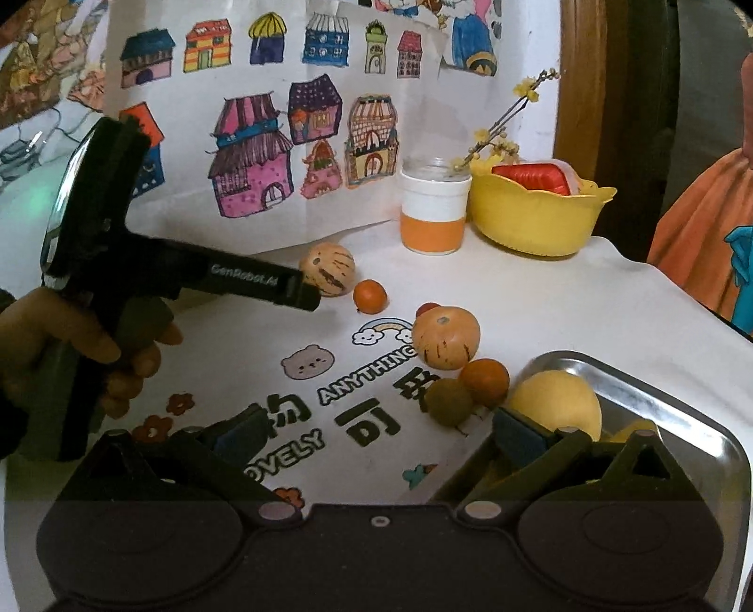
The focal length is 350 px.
the large yellow fruit at 555,398 distance from lens ... 0.159 m
the orange-and-white cup aperture needed ... 0.073 m
Euclidean distance the orange-and-white cup at 435,189 to the yellow bowl at 547,224 ... 0.133 m
viewer distance to the orange-and-white cup ... 0.351 m
depth reading for the yellow bowl ... 0.354 m
